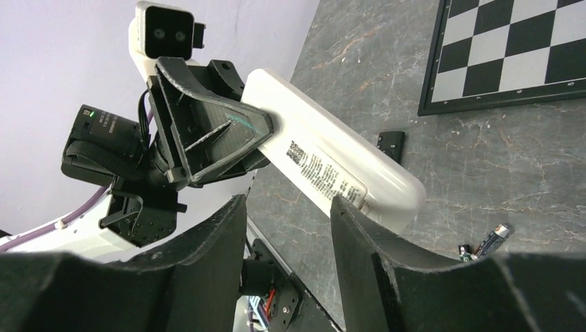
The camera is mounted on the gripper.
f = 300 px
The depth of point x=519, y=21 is 0.29 meters.
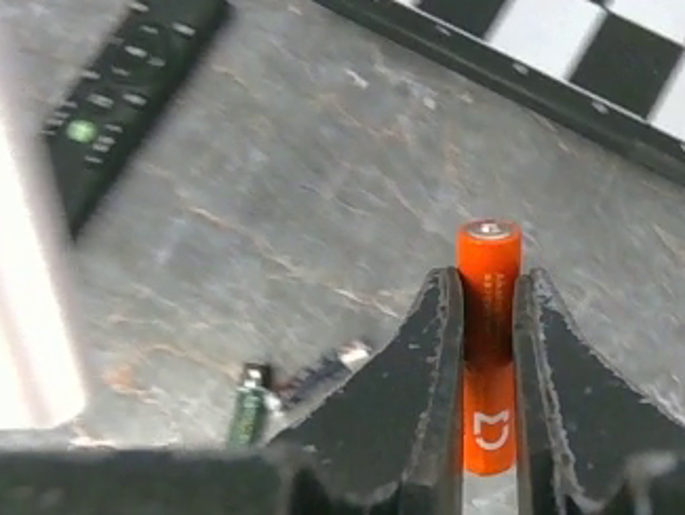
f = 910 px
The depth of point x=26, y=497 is 0.04 meters.
